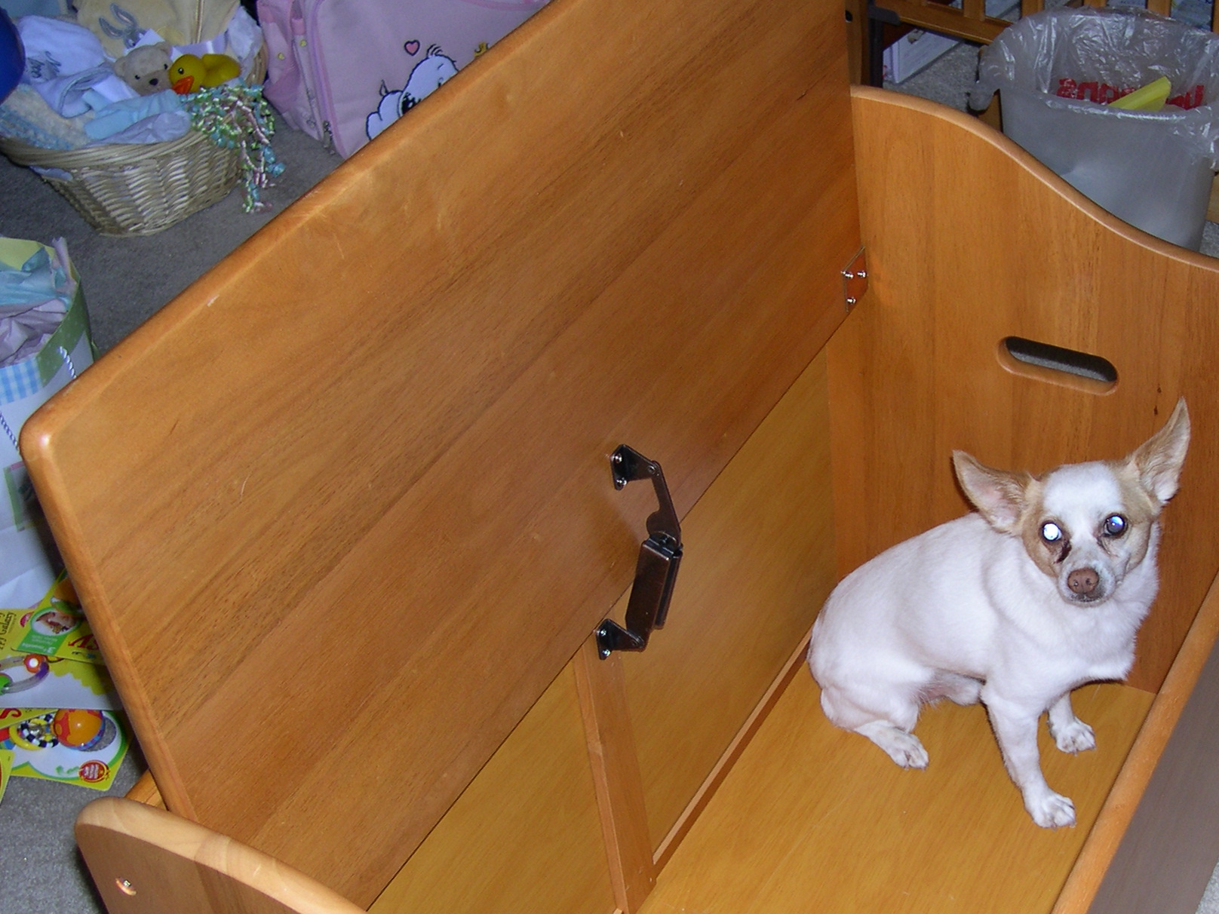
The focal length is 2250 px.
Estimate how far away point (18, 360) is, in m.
1.960
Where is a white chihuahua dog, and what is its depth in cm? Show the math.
Location: (1005, 608)
Opposite edges: (843, 728), (1186, 447)
Size in the image = sqrt((1186 - 843)^2 + (728 - 447)^2) = 443 px
Real size: about 33.6 cm
Depth = focal length * real size / size in the image = 2250 * 33.6 / 443 = 170.7 cm
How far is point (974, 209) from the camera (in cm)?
170.8
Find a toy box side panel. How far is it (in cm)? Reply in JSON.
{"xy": [1051, 295], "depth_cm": 173.1}
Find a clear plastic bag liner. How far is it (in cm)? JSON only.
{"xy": [1122, 139], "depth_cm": 214.3}
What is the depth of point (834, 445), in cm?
189.9
